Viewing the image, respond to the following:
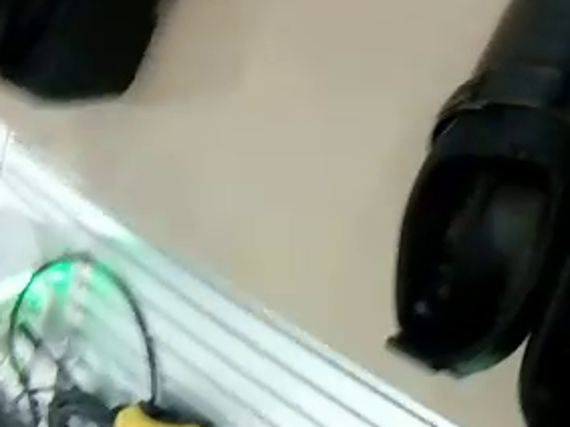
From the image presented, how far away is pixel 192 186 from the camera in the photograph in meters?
0.487

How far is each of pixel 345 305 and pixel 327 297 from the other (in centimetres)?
1.3

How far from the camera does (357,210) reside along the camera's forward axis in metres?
0.414

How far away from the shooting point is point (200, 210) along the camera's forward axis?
48.4cm

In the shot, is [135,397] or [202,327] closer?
[202,327]

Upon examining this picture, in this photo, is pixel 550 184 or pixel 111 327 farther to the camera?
pixel 111 327

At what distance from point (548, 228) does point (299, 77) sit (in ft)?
0.686

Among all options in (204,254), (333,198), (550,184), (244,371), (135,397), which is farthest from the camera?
(135,397)

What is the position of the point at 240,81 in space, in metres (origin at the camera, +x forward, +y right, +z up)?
(0.457, -0.029, 0.083)

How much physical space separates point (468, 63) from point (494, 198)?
0.106m

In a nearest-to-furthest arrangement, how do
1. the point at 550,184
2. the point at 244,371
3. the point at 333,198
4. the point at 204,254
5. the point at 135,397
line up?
the point at 550,184
the point at 333,198
the point at 204,254
the point at 244,371
the point at 135,397

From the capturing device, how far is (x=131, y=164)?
1.708ft

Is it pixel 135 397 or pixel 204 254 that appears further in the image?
pixel 135 397

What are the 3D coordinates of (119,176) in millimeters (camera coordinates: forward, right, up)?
(529, -122, 28)

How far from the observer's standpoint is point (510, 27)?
302mm

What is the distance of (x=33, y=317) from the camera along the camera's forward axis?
793mm

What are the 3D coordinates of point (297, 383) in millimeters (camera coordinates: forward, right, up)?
(619, 8, -146)

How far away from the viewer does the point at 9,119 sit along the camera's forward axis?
61.1 centimetres

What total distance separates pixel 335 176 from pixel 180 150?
12.5 cm

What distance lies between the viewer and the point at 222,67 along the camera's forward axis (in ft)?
1.528

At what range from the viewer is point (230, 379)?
2.177ft

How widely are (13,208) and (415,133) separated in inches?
22.96

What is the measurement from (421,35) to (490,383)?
0.193 meters
